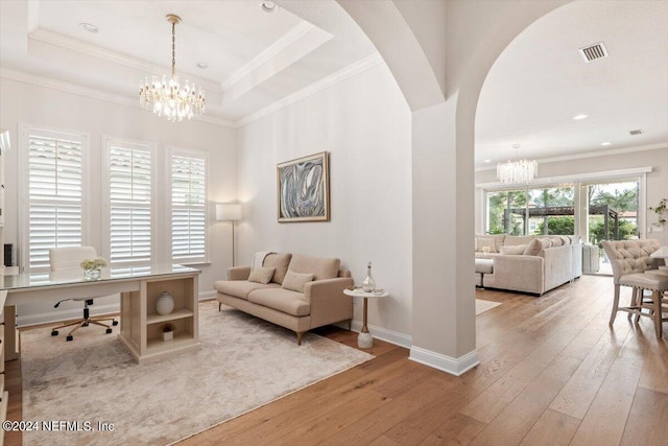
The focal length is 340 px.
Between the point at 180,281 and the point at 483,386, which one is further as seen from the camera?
the point at 180,281

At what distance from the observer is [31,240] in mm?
4254

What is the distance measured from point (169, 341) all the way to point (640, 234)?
9.67m

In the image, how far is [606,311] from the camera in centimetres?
469

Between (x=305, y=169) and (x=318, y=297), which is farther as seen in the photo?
(x=305, y=169)

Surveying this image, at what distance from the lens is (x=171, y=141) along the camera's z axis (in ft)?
17.7

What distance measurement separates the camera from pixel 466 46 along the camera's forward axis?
8.77 ft

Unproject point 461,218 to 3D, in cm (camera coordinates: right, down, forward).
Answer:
(105, -3, 279)

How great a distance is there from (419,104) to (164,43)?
3.15 m

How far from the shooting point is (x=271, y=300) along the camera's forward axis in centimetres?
370

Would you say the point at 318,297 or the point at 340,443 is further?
the point at 318,297

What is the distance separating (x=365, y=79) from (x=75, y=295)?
3.48m

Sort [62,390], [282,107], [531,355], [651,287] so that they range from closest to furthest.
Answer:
[62,390], [531,355], [651,287], [282,107]

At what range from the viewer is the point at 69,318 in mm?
4484

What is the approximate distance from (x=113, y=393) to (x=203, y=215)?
359 cm

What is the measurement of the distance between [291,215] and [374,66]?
7.39 feet

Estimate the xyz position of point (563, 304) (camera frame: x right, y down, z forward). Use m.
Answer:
(3.50, 1.24, 5.19)

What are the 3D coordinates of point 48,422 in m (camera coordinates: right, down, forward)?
(-1.78, 1.24, 2.12)

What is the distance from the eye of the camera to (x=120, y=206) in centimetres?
490

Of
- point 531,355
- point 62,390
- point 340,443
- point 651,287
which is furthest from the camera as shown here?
point 651,287

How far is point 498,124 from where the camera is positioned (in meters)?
6.10

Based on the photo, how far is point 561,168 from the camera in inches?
345

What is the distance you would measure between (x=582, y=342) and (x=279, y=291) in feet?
10.6
